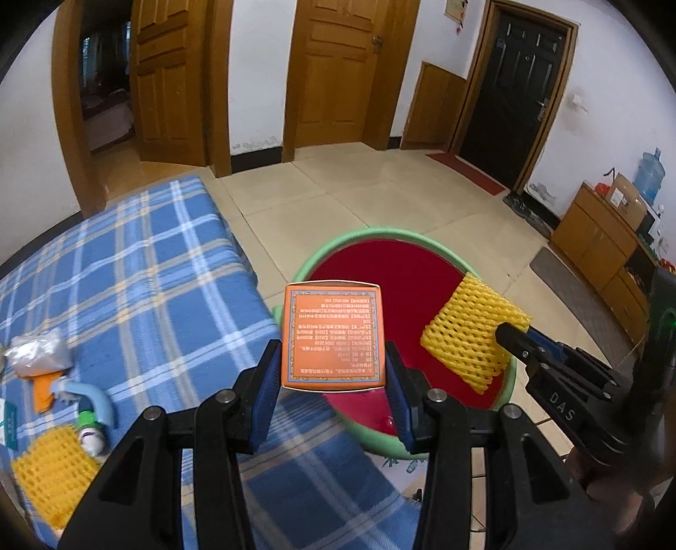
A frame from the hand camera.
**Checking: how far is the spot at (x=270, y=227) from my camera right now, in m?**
The camera is 1.139 m from the spot at (x=270, y=227).

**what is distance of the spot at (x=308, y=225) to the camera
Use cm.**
About 118.5 cm.

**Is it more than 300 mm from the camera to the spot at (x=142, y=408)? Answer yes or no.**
No.

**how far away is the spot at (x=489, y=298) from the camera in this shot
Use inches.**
About 7.5 in from the camera.

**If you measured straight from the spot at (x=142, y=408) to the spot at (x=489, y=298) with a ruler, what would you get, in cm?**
I'd say 27.9 cm.

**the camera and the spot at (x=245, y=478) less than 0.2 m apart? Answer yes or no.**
Yes.

